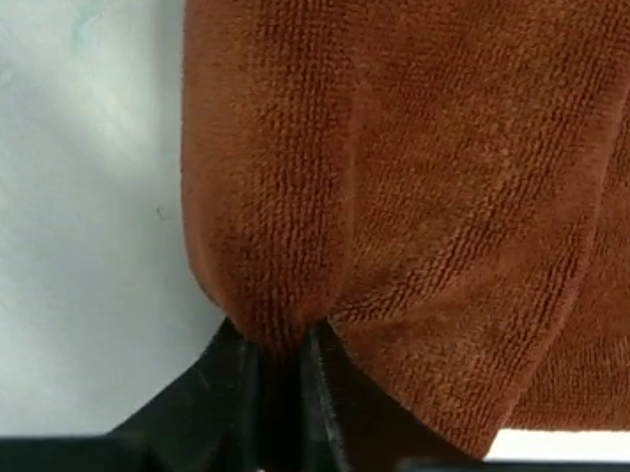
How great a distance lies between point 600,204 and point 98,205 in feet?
0.365

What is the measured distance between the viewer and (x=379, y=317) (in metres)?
0.143

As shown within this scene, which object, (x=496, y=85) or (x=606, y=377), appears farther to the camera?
(x=606, y=377)

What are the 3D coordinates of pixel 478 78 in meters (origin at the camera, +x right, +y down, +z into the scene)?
(0.032, -0.031, 0.139)

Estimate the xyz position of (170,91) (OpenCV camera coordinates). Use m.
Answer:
(-0.029, -0.029, 0.138)

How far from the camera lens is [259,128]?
12.1 cm

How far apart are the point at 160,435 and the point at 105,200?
7.3 cm

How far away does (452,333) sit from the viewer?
0.149 m

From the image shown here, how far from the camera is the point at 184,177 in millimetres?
129

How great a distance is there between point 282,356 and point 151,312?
38 mm

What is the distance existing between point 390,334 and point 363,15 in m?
0.065

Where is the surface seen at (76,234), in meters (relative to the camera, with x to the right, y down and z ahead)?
(-0.049, 0.000, 0.141)

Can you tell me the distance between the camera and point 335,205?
5.01 inches

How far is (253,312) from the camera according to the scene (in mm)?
126

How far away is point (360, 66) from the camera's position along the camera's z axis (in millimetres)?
128

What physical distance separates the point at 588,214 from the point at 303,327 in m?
0.068

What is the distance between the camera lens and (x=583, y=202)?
0.149m

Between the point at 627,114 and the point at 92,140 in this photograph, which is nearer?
the point at 92,140

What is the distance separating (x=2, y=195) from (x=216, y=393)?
6.9 centimetres

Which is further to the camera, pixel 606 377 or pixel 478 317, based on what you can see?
pixel 606 377

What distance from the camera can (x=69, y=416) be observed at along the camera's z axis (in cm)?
15.3
